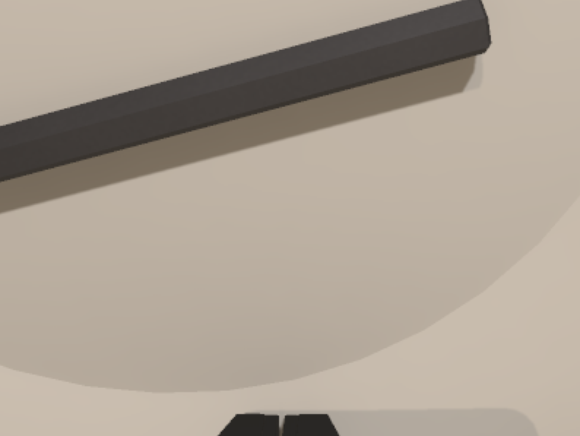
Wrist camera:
[request] What's the distance from my viewpoint to the plate at pixel (319, 250)? Measure in cm.
[reply] 11.0 cm
[request] Estimate how far from the lens pixel (154, 426) is. Measure in cm.
[reply] 12.4 cm
[request] Depth reading at pixel (265, 375)? Measure in cm.
[reply] 12.2 cm
[request] I'd like the distance from the camera to pixel (493, 224). Measure in cm.
[reply] 10.9 cm
[request] i need the depth for pixel (44, 310)
Measure in cm.
[reply] 11.4 cm
